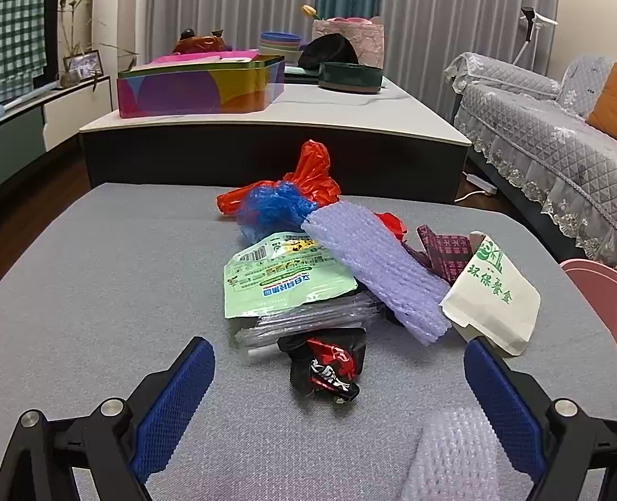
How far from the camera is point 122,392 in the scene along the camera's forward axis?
0.199 meters

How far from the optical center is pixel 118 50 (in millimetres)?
1431

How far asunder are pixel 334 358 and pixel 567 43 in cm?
256.8

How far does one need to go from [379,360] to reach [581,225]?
0.821 m

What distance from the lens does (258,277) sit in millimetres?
260

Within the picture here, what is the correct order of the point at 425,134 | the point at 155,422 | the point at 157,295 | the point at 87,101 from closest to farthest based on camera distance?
the point at 155,422 < the point at 157,295 < the point at 425,134 < the point at 87,101

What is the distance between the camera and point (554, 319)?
0.266 meters

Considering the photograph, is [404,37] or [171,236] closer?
[171,236]

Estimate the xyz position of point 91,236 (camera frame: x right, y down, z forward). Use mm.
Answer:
(-273, -17, 350)

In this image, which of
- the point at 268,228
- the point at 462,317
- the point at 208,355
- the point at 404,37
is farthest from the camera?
the point at 404,37

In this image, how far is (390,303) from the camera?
227 mm

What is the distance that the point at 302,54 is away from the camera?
772 millimetres

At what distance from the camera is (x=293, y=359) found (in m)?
0.227

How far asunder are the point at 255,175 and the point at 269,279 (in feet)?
0.749

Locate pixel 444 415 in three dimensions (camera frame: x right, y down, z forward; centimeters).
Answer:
(9.3, 11.7, 19.8)

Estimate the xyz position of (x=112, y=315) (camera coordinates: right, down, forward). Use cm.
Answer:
(-17.8, 5.8, 25.6)

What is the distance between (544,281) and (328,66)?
1.950ft

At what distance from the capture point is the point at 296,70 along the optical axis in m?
0.748

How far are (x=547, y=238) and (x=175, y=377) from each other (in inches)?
44.10

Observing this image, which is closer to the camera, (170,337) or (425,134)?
(170,337)

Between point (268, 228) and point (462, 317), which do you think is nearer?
point (462, 317)

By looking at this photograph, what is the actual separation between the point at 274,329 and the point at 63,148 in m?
2.049

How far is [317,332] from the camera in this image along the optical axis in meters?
0.232
